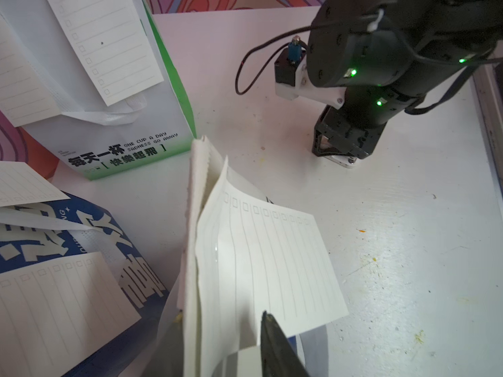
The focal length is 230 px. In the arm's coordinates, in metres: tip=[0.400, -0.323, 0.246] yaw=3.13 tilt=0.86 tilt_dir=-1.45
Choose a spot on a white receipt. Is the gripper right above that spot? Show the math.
White receipt: at (100, 24)
Where the gripper would land: (247, 303)
Error right in the image: about -0.121 m
Error up in the image: about 0.239 m
Image right, in the arm's axes = (cos(yaw), sin(yaw)) = (cos(3.13), sin(3.13)) = (-1.000, 0.012)
Image up, in the arm's axes = (-sin(yaw), cos(yaw)) = (-0.012, -1.000)
Move = error right * image right + error up * image up = -0.121 * (-1.000, 0.012) + 0.239 * (-0.012, -1.000) = (0.118, -0.240) m
Goal = tip + move = (0.400, -0.323) + (0.118, -0.240) = (0.518, -0.563) m
Length of the move = sqrt(0.118^2 + (-0.240)^2) = 0.267 m
Lined up (within 0.02 m)? 0.267 >= 0.02, so no
